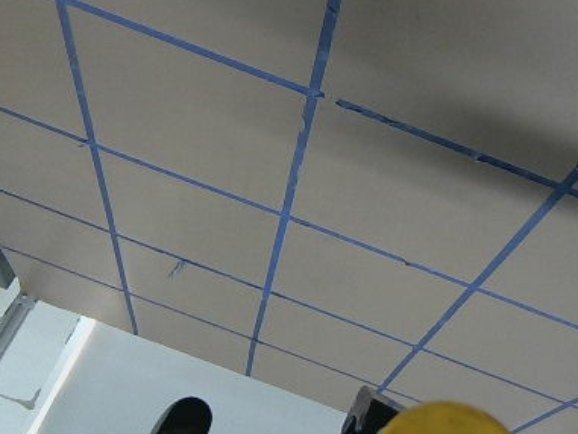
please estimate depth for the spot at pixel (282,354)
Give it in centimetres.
Roughly 124.5 cm.
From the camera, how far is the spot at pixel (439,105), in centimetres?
Roughly 57.9 cm.
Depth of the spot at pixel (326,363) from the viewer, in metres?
Estimated at 1.214 m.
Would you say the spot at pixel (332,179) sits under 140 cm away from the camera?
yes
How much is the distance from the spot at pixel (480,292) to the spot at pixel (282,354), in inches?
I'd say 19.8 in.
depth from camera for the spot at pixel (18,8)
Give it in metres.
Somewhere near 0.657 m.
